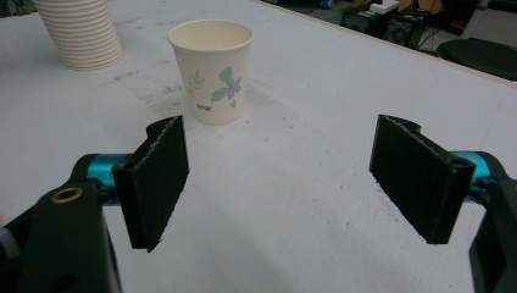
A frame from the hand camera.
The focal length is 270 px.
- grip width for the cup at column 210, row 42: 0.058m
